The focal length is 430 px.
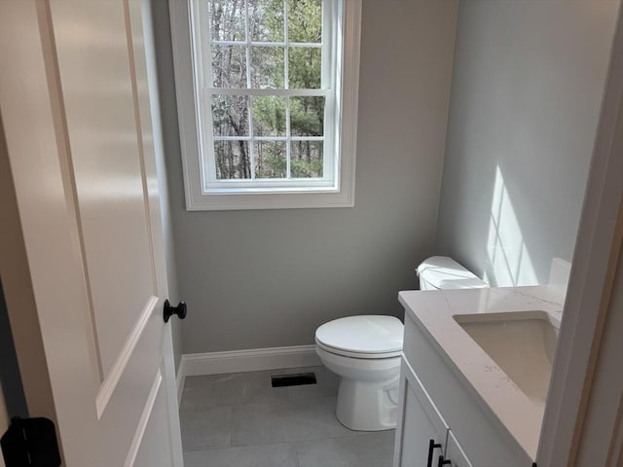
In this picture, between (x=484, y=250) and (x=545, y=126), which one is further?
(x=484, y=250)

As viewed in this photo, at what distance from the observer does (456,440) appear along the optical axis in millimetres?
1016

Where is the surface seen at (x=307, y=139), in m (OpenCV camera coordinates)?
(-0.02, -0.51, 2.33)

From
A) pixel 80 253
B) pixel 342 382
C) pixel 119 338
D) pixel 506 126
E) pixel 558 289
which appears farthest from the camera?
pixel 342 382

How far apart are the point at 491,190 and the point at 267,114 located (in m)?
1.18

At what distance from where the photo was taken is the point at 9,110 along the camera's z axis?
0.47 metres

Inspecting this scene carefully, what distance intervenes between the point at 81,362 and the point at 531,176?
5.08 feet

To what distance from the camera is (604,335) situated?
51cm

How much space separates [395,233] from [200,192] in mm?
1088

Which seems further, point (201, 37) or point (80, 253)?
point (201, 37)

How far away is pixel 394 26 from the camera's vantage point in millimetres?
2111

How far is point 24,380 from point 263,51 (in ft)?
6.59

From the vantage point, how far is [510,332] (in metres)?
1.26

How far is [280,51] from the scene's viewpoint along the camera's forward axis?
220cm

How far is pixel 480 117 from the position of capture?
194cm

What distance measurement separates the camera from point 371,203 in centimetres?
235

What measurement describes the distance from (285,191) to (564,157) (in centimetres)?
129

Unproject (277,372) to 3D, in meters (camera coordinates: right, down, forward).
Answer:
(-0.20, 0.81, 2.49)

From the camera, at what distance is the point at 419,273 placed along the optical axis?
2133 millimetres

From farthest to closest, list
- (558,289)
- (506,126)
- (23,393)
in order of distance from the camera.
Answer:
(506,126) > (558,289) > (23,393)

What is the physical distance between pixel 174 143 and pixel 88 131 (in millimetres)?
1467

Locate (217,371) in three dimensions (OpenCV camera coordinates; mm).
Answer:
(-541, 794, 2471)

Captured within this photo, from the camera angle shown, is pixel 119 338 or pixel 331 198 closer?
pixel 119 338
